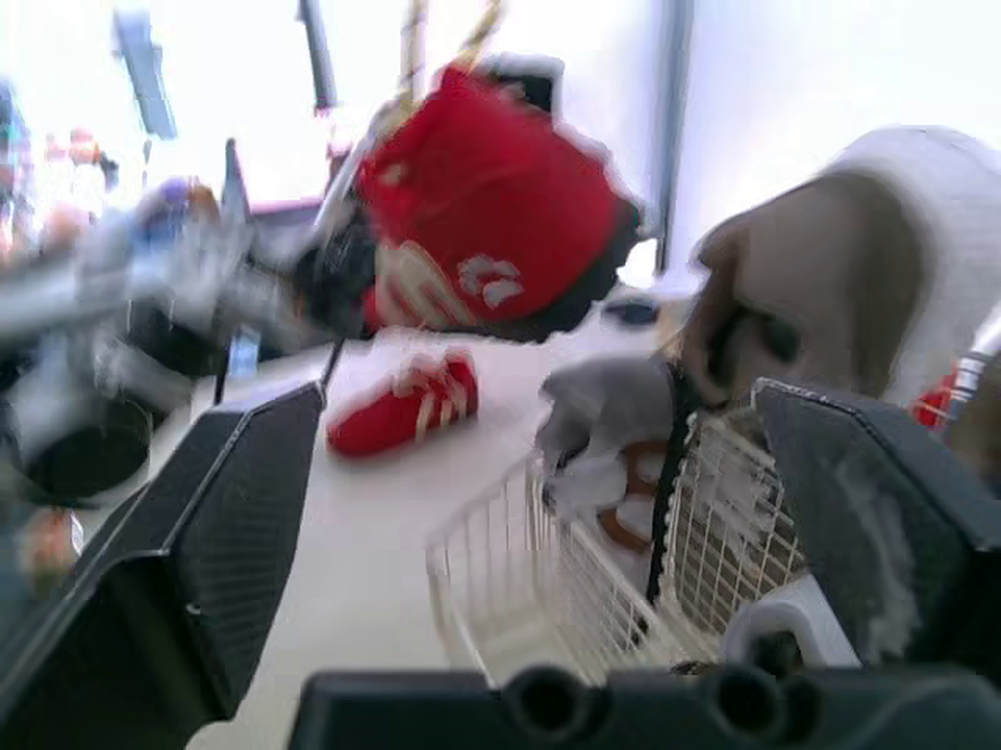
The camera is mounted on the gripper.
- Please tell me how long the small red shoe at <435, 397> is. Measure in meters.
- Roughly 0.162 m.
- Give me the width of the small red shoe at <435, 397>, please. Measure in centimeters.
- Roughly 6.1 cm.
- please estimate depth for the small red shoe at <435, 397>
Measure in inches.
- Roughly 23.8 in.
